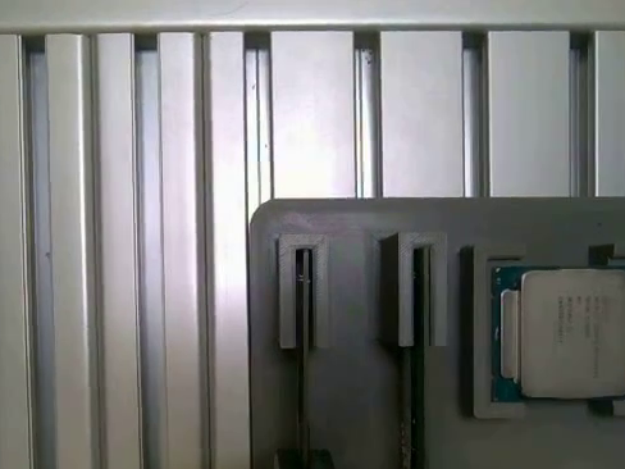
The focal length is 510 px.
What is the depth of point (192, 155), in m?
0.181
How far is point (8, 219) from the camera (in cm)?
18.0
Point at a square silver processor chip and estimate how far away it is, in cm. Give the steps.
Location: (576, 310)
Edge pixels: (576, 269), (576, 397)
Span in pixels = 397 − 269 = 128 px
True span ≈ 4.2 cm
Depth = focal length × true span ÷ span in pixels = 510 × 4.2 ÷ 128 = 16.7 cm
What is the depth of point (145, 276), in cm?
18.2
